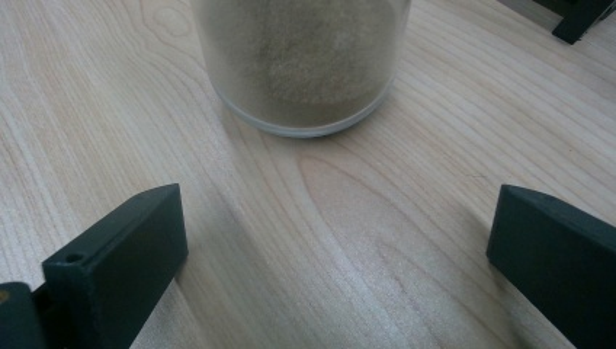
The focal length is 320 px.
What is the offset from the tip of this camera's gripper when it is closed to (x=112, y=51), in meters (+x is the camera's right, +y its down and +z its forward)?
(-0.080, -0.052, 0.003)

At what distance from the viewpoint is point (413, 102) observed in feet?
0.335

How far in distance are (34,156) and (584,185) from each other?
0.162 m

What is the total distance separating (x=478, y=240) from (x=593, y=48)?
8.9 cm

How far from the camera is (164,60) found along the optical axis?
11.3cm

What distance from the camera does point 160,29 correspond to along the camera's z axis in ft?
0.394

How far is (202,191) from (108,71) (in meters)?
0.061

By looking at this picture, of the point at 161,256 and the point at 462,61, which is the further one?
the point at 462,61

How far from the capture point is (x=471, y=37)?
115 mm

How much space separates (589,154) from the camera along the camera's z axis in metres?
0.093

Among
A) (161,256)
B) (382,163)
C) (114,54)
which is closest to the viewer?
(161,256)

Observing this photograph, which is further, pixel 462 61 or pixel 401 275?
pixel 462 61

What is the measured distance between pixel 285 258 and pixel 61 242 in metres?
0.060

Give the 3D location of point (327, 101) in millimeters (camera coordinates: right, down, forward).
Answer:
(5, -18, 79)

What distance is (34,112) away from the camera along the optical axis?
10.3cm

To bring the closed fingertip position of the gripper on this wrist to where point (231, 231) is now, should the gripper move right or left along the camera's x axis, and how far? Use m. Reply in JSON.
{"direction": "left", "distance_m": 0.029}

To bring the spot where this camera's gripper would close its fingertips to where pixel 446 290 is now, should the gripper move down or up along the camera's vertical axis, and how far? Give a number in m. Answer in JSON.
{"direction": "down", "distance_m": 0.022}

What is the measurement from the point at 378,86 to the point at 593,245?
0.188 feet

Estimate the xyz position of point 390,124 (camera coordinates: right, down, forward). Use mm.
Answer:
(26, -16, 99)

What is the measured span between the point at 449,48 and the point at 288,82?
71 millimetres

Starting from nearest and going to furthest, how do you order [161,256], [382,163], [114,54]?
1. [161,256]
2. [382,163]
3. [114,54]

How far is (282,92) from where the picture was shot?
78mm

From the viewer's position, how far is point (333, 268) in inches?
3.12

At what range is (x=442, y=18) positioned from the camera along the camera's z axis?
0.395 ft

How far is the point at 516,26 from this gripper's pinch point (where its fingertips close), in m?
0.093

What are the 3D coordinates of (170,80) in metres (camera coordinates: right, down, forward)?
(-0.047, -0.032, 0.108)

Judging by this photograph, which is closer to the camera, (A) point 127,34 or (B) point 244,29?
(B) point 244,29
